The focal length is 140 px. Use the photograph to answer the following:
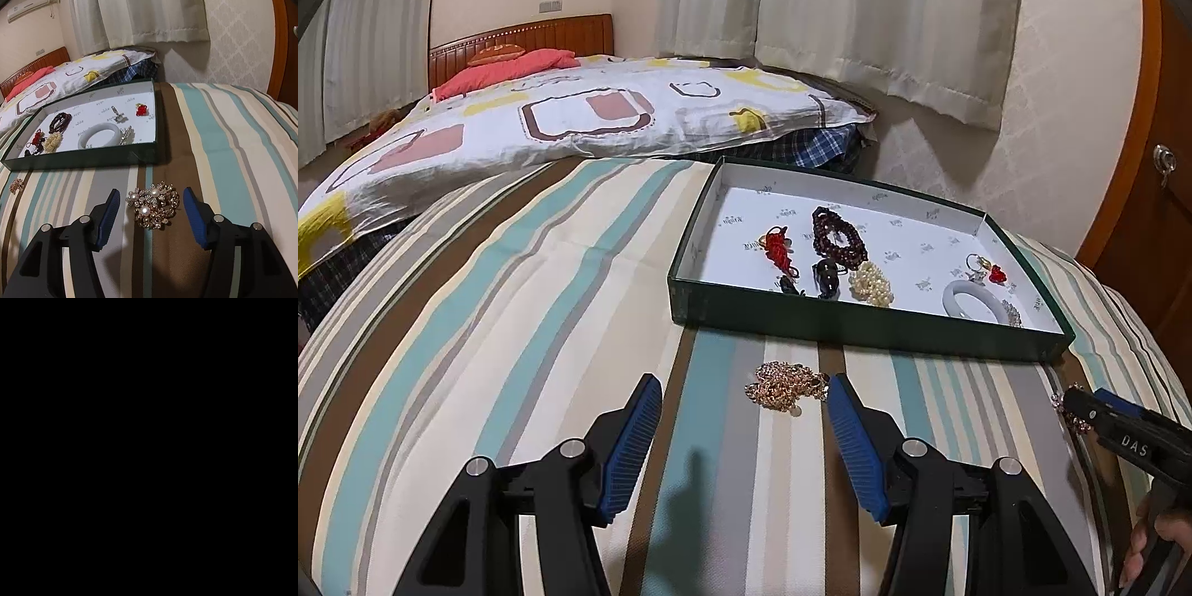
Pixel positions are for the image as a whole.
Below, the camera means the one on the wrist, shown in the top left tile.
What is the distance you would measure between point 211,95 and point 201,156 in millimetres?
179

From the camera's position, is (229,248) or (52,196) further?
(52,196)

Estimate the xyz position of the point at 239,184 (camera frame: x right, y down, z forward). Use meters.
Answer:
(0.099, 0.037, 0.127)

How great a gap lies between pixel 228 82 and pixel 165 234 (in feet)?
2.529

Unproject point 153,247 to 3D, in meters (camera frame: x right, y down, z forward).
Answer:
(0.004, 0.084, 0.098)

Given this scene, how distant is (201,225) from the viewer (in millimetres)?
65

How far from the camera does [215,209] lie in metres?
0.113

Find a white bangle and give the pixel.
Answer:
[100,135]

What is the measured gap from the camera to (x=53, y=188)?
15.3 cm

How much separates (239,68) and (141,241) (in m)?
0.776

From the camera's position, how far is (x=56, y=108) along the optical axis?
320mm

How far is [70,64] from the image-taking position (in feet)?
3.925

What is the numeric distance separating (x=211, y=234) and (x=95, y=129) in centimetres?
21.7

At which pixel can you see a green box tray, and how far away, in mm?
(81, 160), 159 mm

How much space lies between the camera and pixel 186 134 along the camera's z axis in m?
0.191

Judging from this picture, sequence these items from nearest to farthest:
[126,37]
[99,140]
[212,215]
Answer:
[212,215], [99,140], [126,37]

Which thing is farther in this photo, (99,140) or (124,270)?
(99,140)

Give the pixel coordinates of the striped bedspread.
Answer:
(235, 149)

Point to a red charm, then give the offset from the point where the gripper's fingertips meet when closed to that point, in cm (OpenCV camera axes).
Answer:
(141, 109), offset (-1.5, -11.2, 11.1)

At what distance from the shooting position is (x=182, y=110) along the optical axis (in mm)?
236

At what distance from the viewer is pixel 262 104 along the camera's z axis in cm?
24.3
